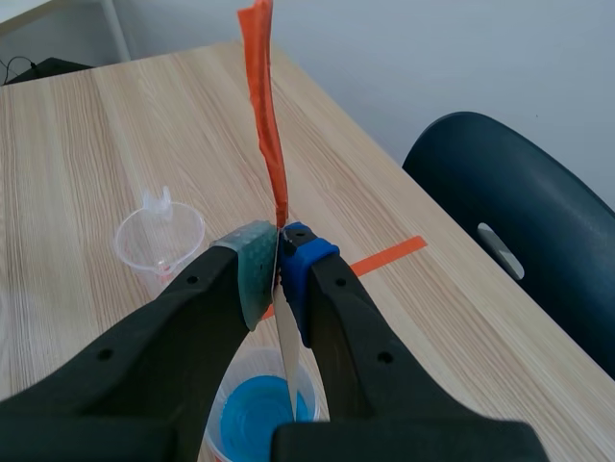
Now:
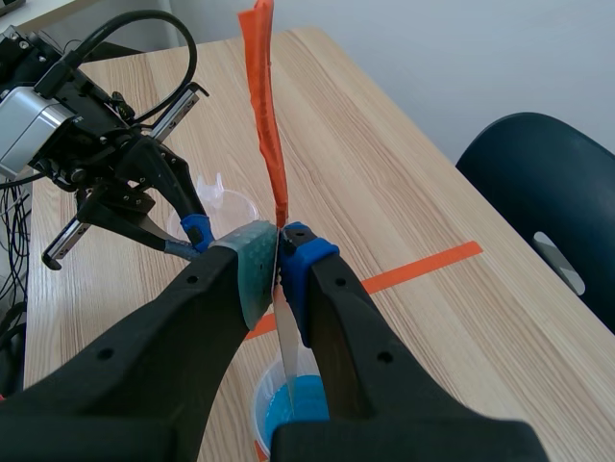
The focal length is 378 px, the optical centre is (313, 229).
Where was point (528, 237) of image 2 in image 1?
[470, 229]
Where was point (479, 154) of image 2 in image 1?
[422, 153]
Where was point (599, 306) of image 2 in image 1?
[535, 290]
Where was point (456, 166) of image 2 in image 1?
[403, 167]
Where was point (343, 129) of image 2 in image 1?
[292, 136]
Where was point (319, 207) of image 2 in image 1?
[270, 213]
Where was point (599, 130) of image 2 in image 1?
[535, 125]
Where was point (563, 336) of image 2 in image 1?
[502, 318]
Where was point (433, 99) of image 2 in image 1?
[384, 102]
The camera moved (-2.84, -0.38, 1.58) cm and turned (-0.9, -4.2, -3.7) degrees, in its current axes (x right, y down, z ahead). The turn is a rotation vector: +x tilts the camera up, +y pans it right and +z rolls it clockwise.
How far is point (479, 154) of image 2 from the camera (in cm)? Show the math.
Same point in image 1: (422, 153)
Lens distortion: small
With the camera's turn undone = (422, 153) rotated by (0.9, 4.2, 3.7) degrees = (458, 153)
Parallax in x = 458 − 479 = -21 px
Pixels from centre = 458 − 313 = 145 px
Depth = (focal length × move right − pixels from centre × move ahead) / parallax = (378 × (-2.84) − 145 × 1.58) / (-21) = (-1073.52 − 229.1) / (-21) = -1302.62 / (-21) = 62.0 cm
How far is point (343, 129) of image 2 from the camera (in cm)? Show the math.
Same point in image 1: (292, 136)
Lens distortion: small
With the camera's turn undone = (292, 136) rotated by (0.9, 4.2, 3.7) degrees = (326, 129)
Parallax in x = 326 − 343 = -17 px
Pixels from centre = 326 − 313 = 13 px
Depth = (focal length × move right − pixels from centre × move ahead) / parallax = (378 × (-2.84) − 13 × 1.58) / (-17) = (-1073.52 − 20.54) / (-17) = -1094.06 / (-17) = 64.4 cm
